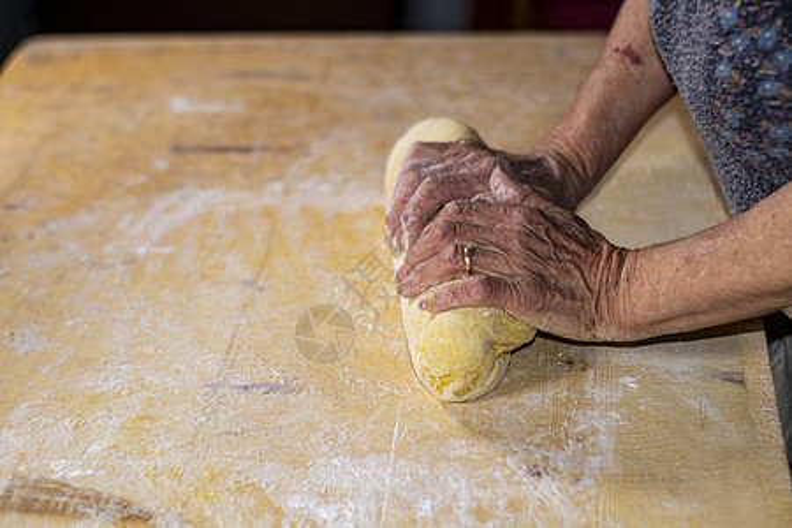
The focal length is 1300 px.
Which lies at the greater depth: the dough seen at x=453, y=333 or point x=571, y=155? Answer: point x=571, y=155
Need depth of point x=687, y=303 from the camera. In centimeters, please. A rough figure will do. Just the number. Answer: 99
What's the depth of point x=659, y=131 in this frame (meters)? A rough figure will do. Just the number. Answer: 1.34
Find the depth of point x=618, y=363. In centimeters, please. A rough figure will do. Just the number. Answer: 106
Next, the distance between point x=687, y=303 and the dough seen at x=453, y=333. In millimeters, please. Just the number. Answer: 181
